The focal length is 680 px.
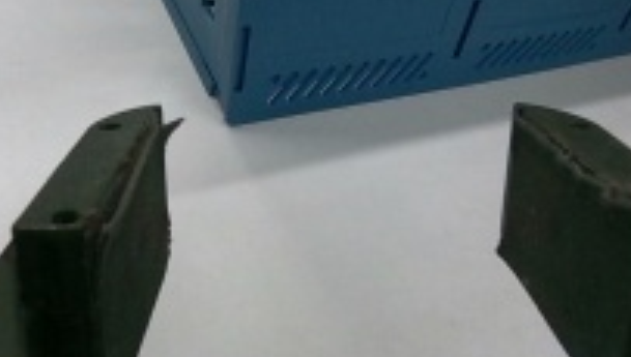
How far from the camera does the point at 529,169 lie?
0.319 ft

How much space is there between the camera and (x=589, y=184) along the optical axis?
83 mm

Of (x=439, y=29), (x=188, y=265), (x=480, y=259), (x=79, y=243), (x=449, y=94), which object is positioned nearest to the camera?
(x=79, y=243)

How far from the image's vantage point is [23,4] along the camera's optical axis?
0.247 m

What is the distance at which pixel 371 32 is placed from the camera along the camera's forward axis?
0.215 meters

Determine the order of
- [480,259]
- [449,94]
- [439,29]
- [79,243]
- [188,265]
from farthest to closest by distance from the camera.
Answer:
[449,94] → [439,29] → [480,259] → [188,265] → [79,243]

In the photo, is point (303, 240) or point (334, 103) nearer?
point (303, 240)

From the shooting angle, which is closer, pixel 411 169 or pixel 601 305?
pixel 601 305

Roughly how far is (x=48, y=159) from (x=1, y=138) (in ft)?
0.057

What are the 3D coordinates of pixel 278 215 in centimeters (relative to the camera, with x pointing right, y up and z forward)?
(-1.1, -1.1, 20.0)

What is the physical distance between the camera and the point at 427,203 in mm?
214

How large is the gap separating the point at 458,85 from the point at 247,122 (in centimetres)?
8.6

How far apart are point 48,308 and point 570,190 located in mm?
63

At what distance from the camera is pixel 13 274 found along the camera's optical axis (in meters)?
0.068

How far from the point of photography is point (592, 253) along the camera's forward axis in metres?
0.083

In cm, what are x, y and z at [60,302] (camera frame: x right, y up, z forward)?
(-2.6, -1.3, 7.0)

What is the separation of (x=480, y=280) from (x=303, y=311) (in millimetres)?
53

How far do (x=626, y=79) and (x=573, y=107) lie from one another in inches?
1.47

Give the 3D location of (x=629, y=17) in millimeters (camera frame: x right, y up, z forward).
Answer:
(127, 65, 272)

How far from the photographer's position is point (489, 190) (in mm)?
224

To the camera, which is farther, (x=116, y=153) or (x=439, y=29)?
(x=439, y=29)

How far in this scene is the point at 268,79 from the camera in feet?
0.695

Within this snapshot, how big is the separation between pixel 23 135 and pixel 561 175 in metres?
0.168
